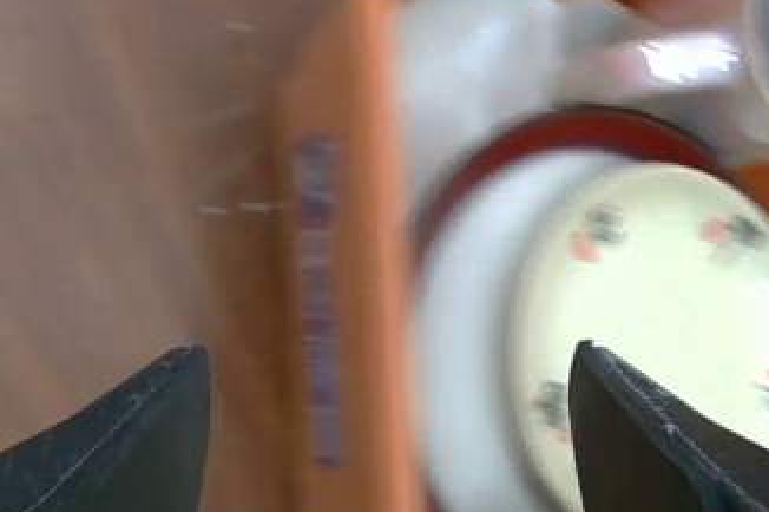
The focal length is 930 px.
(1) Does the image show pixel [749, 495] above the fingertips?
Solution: no
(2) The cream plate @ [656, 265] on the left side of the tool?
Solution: no
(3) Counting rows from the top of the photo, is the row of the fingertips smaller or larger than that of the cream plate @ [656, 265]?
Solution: larger
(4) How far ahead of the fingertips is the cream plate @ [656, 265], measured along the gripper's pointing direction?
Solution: 14.8cm
